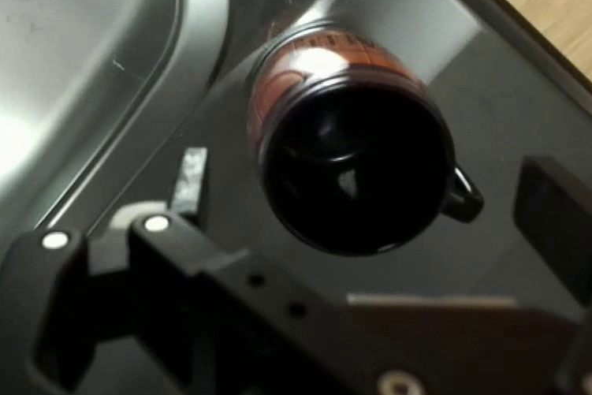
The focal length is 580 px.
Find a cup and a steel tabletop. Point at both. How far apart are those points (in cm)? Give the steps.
Cup: at (357, 147), depth ~ 27.6 cm
Steel tabletop: at (507, 132), depth ~ 36.9 cm
Gap in the image plane ~ 11.4 cm
Depth gap = 36.9 - 27.6 = 9.3 cm
Total distance = sqrt(gap in the image plane**2 + depth gap**2) = sqrt(11.4**2 + 9.3**2) = 14.7 cm
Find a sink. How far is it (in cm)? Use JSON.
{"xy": [34, 22], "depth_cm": 47.0}
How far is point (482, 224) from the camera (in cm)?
39.0
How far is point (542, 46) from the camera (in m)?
0.35
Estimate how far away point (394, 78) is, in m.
0.25
